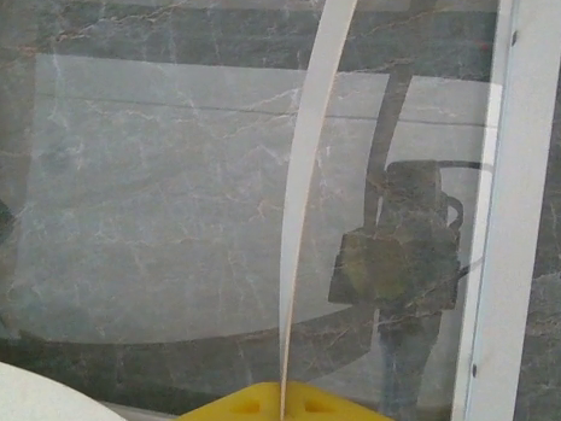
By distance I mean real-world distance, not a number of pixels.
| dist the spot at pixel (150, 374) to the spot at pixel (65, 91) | 16.5 centimeters |
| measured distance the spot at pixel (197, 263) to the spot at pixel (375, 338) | 10.1 centimeters |
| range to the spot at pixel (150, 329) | 26.1 centimeters |
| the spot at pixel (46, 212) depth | 27.1 centimeters |
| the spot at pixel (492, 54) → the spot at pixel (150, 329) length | 22.3 centimeters |
